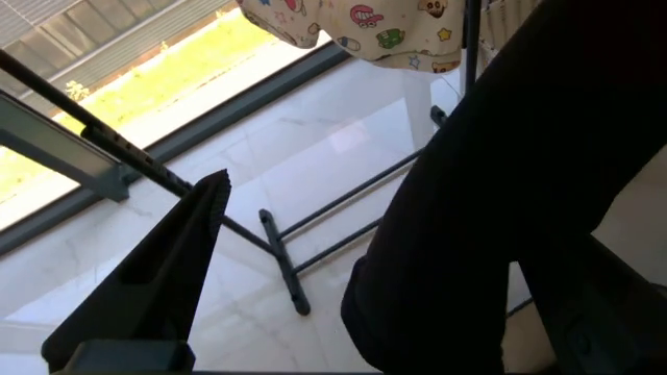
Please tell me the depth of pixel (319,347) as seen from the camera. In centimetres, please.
About 100.6 centimetres from the camera.
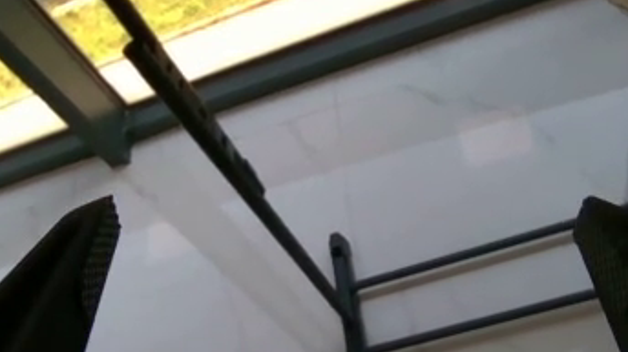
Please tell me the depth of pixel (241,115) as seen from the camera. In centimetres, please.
About 160.7 centimetres from the camera.
